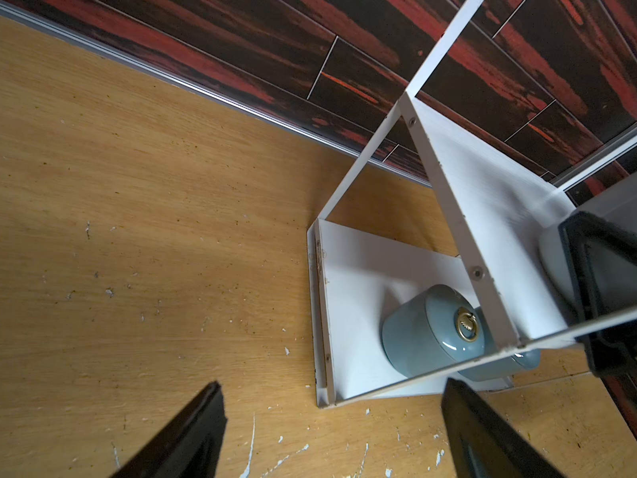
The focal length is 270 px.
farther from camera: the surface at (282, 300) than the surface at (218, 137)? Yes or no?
No
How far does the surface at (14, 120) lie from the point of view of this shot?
Maybe 27 cm.
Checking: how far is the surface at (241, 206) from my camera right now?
Close to 35 cm.
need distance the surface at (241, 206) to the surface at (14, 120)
The distance is about 22 cm.
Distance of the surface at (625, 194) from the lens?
It's about 15 cm away.
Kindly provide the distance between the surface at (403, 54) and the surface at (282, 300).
roughly 39 cm
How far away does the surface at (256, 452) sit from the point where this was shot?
It's about 22 cm away.
